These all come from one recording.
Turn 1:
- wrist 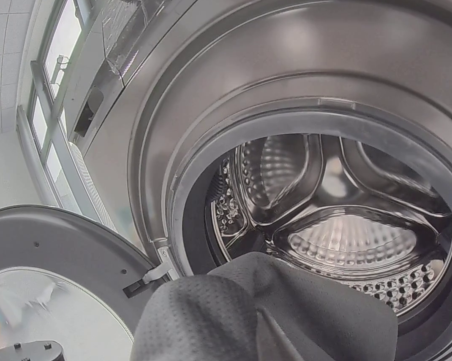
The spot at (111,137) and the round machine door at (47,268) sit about 20.0cm from each other.
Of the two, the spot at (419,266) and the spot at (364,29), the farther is the spot at (419,266).
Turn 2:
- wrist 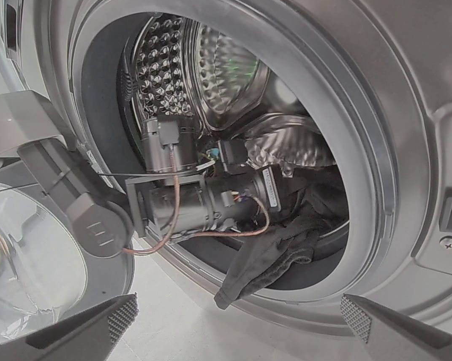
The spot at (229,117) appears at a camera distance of 49.6cm.
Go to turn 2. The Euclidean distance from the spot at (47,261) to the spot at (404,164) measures 43.6cm.
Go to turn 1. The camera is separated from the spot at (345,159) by 37.7cm.
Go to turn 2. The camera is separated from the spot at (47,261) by 28.0cm.
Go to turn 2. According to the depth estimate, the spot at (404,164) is 7.4cm from the camera.
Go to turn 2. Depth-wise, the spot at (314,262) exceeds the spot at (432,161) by 14.2cm.
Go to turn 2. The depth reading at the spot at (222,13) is 7.4cm.
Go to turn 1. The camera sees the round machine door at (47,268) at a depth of 23.6cm.
